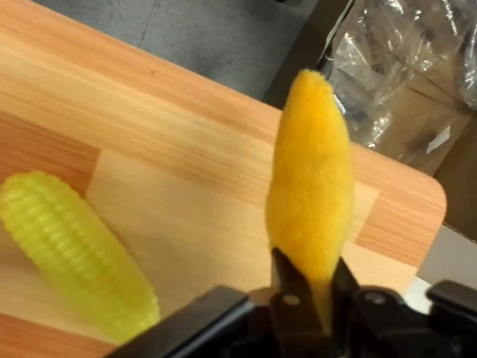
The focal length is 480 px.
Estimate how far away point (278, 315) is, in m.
0.118
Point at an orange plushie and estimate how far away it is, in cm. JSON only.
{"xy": [312, 167], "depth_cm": 15.1}
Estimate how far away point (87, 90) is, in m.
0.212
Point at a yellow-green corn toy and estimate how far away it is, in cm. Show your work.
Pixel: (80, 255)
Edges: (47, 279), (108, 228)
Span in the image = sqrt((108 - 47)^2 + (279 - 228)^2) = 80 px
Real span: about 3.4 cm
Depth = focal length * real span / span in the image = 480 * 3.4 / 80 = 20.4 cm
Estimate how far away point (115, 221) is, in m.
0.230
